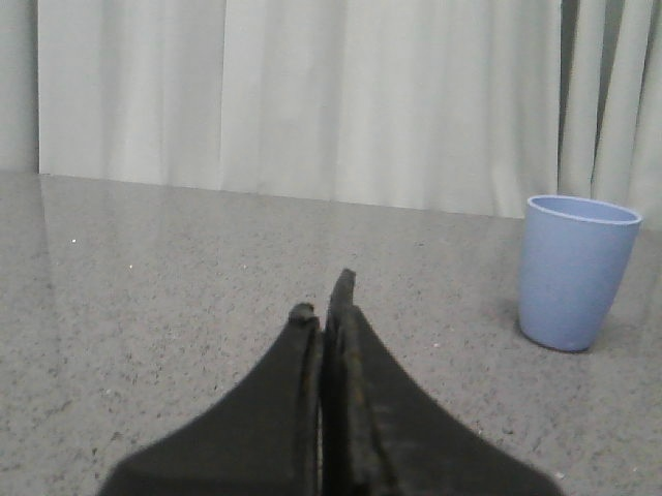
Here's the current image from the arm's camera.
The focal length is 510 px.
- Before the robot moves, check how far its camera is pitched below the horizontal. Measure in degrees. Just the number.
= 19
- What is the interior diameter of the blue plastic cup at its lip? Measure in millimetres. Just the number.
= 75
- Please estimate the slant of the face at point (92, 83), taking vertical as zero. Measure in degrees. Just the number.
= 2
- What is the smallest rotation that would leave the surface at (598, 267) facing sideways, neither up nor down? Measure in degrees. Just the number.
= 8
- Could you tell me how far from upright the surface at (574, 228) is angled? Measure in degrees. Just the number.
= 4
